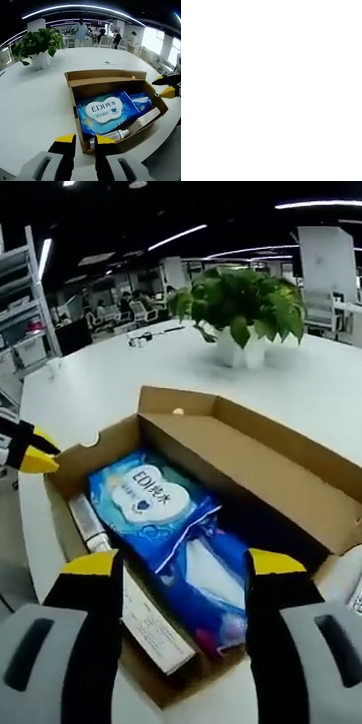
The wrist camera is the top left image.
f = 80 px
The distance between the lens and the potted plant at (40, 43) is 320 mm.
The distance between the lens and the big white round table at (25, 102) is 251 mm.
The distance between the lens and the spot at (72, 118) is 227 mm.
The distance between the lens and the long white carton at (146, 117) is 169 mm.
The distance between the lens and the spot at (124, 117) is 191 mm.
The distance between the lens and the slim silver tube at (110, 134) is 167 mm.
